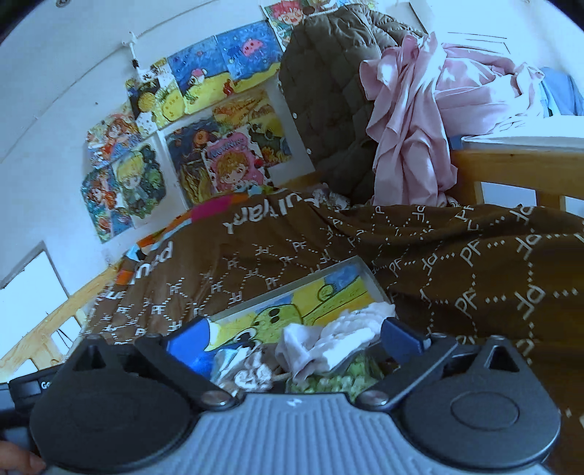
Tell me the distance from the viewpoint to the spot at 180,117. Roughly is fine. In this image, the depth of the spot at 180,117 is roughly 1056 millimetres.
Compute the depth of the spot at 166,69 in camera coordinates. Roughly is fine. The camera sees the spot at 166,69 at a depth of 975 millimetres.
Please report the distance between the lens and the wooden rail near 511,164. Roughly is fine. From the lens, the wooden rail near 511,164 is about 286 millimetres away.
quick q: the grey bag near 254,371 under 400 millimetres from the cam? yes
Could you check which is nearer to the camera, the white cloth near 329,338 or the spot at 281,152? Of the white cloth near 329,338 and the spot at 281,152, the one in front from the camera's view is the white cloth near 329,338.
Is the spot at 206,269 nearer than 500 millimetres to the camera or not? no
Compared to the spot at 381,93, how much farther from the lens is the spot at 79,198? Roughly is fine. The distance from the camera to the spot at 79,198 exceeds that to the spot at 381,93 by 595 millimetres.
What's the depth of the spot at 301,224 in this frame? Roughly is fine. The camera is separated from the spot at 301,224 by 668 millimetres.
